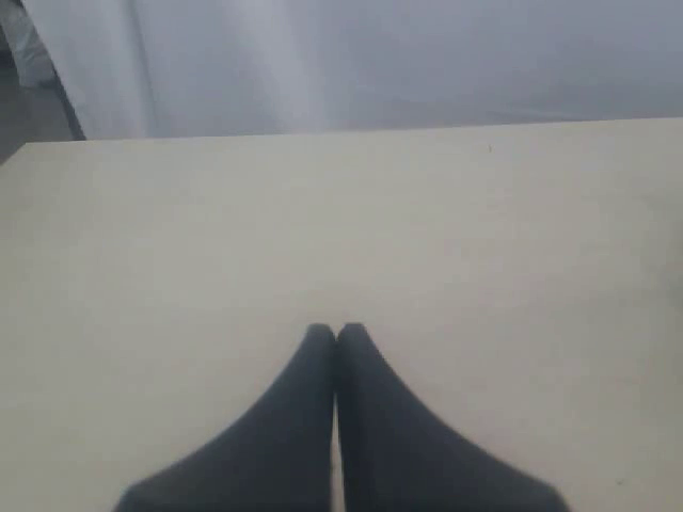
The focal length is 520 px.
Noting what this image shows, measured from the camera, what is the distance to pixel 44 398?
1.138ft

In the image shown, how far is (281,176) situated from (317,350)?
1.729 ft

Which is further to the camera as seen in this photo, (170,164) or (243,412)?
(170,164)

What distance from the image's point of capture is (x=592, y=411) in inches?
12.81

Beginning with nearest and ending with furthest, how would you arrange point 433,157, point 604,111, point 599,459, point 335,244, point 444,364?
1. point 599,459
2. point 444,364
3. point 335,244
4. point 433,157
5. point 604,111

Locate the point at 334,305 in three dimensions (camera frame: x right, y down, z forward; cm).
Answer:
(-0.4, 5.8, 41.5)

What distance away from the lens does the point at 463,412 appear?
0.327 m

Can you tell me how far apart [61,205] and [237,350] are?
0.323 metres

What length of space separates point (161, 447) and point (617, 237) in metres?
0.416

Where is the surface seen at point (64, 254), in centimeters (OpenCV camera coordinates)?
(-25.5, 2.0, 49.3)

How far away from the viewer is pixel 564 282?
43.1 centimetres

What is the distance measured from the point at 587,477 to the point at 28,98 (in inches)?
72.37

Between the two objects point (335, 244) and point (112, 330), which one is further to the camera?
point (335, 244)

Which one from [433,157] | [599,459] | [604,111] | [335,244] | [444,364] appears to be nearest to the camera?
[599,459]

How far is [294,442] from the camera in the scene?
0.069m

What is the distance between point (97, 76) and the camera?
0.826 metres

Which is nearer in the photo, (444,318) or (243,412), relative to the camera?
(243,412)

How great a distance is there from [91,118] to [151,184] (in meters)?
0.350

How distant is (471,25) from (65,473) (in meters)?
0.739

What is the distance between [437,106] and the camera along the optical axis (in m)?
0.854

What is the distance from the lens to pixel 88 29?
2.566ft

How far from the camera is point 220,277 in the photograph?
45.2 centimetres

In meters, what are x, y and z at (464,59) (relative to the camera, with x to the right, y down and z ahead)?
(0.192, -0.266, 0.808)
